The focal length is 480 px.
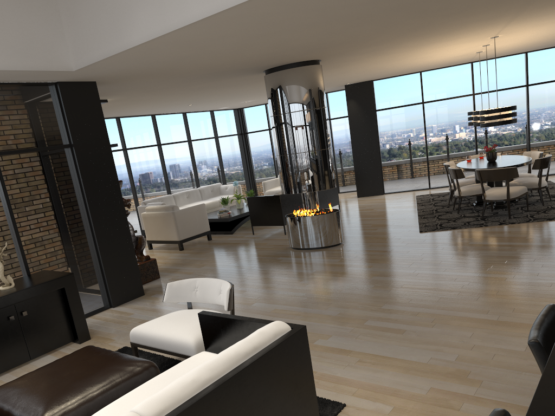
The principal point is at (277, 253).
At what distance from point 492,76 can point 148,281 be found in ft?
28.8

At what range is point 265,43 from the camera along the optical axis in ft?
16.7

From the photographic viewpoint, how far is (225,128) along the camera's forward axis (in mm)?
13224

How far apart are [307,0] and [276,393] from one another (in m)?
2.98

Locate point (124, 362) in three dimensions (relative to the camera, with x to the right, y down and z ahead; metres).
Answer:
(-1.01, 0.72, 3.16)

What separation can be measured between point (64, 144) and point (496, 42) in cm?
699

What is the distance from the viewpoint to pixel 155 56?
4.89 meters

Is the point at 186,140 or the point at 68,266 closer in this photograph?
the point at 68,266

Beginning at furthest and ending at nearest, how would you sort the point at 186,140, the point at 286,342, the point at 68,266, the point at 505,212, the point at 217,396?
the point at 186,140
the point at 505,212
the point at 68,266
the point at 286,342
the point at 217,396

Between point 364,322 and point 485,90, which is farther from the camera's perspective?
point 485,90

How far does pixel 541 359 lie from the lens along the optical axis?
1.59 metres

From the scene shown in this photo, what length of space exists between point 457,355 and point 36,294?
150 inches

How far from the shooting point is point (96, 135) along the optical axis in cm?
579

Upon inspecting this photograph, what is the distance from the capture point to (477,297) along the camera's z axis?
4543 millimetres

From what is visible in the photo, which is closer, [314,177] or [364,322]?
[364,322]

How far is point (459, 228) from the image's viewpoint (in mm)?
7280

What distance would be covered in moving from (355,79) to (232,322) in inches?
352

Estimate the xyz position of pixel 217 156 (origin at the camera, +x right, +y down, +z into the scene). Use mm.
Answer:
(-1631, -2643, 13026)

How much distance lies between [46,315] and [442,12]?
508 centimetres

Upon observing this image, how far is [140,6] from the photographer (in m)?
4.14

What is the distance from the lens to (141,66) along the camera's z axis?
531cm

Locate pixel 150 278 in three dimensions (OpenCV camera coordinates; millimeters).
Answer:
(-1860, 358, 7030)

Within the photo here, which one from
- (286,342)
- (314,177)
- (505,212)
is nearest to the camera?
(286,342)
